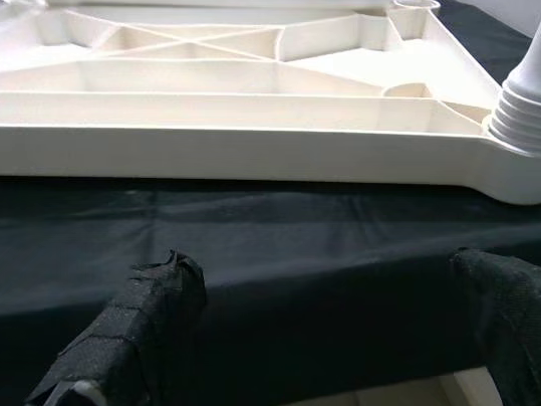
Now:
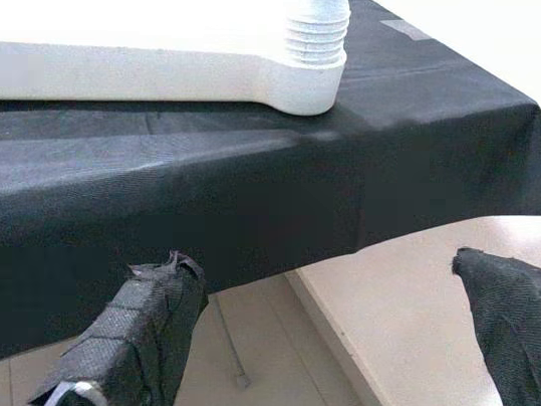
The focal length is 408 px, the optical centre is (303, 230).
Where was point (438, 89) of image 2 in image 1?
out of view
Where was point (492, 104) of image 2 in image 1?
out of view
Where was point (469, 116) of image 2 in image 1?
out of view
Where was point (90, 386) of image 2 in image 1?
on the gripper
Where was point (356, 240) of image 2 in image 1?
out of view
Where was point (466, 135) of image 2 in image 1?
out of view
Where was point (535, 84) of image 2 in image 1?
out of view
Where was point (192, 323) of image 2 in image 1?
on the gripper
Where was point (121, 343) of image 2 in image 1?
on the gripper
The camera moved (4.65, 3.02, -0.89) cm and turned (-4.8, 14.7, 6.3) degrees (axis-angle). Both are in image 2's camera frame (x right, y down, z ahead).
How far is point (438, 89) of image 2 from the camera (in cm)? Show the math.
Match in image 1: out of view, so can't triangulate
Estimated depth ≈ 37.3 cm
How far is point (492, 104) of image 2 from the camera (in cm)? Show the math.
Match in image 1: out of view, so can't triangulate
Estimated depth ≈ 36.2 cm
